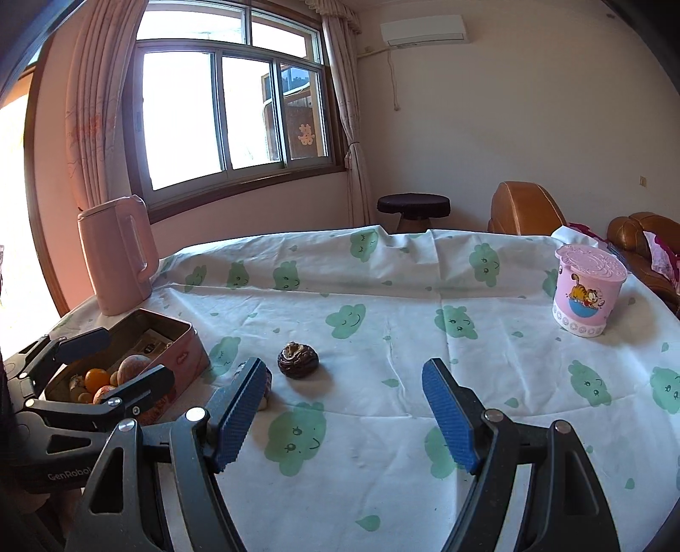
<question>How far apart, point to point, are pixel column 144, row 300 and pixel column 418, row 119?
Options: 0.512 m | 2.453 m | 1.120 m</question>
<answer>2.453 m</answer>
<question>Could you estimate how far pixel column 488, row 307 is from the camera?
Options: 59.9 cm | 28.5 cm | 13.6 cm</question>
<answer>28.5 cm</answer>
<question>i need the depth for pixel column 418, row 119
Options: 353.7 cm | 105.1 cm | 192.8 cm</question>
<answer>192.8 cm</answer>
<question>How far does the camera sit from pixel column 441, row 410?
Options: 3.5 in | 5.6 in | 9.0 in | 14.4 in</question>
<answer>3.5 in</answer>
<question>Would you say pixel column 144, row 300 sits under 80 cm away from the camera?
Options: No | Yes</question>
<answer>Yes</answer>
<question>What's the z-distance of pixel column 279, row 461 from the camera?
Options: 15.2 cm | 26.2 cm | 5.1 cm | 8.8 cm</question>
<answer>15.2 cm</answer>
